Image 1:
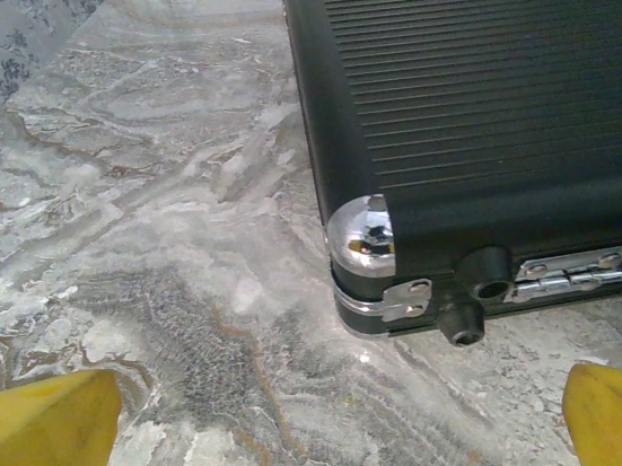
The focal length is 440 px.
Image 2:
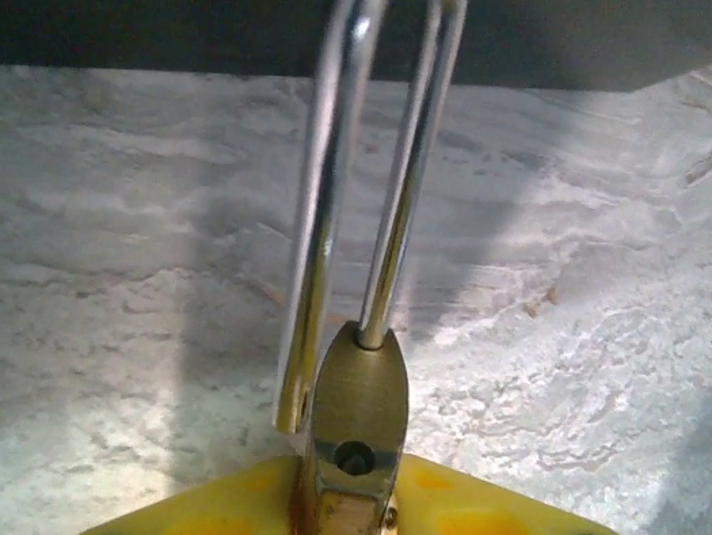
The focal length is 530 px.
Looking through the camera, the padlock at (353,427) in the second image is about 6.8 cm away.
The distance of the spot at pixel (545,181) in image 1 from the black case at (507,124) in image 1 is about 2.2 cm.
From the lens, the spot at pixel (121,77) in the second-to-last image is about 27.2 cm away.
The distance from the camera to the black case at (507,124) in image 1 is 12.2 cm.
